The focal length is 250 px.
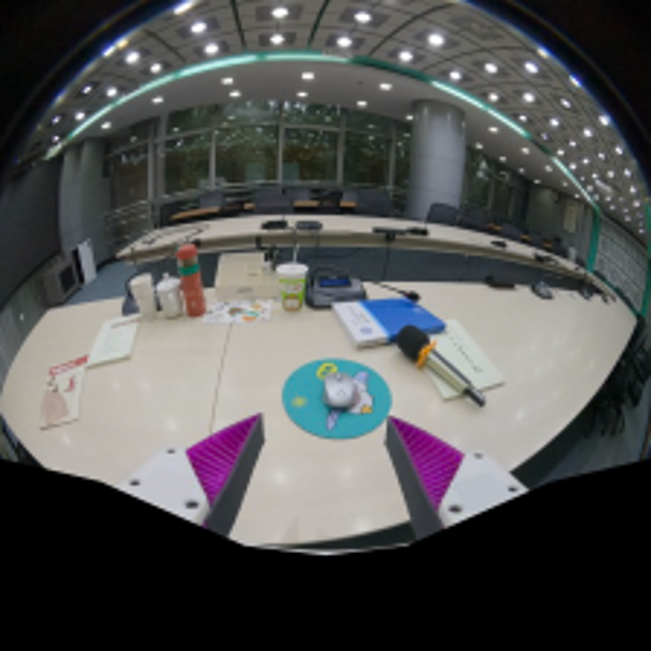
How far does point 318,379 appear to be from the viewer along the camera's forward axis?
537mm

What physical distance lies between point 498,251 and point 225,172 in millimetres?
4988

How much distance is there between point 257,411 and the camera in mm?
456

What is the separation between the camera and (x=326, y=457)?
38.2 centimetres

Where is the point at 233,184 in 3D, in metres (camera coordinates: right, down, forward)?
(-1.894, -2.886, 4.418)

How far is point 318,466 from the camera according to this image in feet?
1.200

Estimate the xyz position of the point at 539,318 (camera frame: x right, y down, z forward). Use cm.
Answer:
(100.0, -3.0, 87.0)

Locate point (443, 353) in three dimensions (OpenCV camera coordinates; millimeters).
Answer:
(312, 76, 624)

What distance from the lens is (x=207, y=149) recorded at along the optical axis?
377.4cm

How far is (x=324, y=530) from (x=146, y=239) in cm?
250.8

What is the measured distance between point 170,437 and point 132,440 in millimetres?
93

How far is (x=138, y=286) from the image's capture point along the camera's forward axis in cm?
61.9

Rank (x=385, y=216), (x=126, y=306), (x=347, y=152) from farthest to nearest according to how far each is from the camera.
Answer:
(x=347, y=152) → (x=385, y=216) → (x=126, y=306)

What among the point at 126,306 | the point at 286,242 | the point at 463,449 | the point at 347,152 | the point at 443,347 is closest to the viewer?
the point at 463,449

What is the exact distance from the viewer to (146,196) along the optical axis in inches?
143.59

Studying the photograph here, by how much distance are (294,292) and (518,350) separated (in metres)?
0.749

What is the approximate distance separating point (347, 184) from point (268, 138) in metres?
2.059

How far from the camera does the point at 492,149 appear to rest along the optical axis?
422.1cm

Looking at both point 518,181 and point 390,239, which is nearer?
point 390,239

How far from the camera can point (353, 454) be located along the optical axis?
388mm

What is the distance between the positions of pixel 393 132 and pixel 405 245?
4.717m

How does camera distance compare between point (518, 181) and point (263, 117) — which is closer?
point (263, 117)
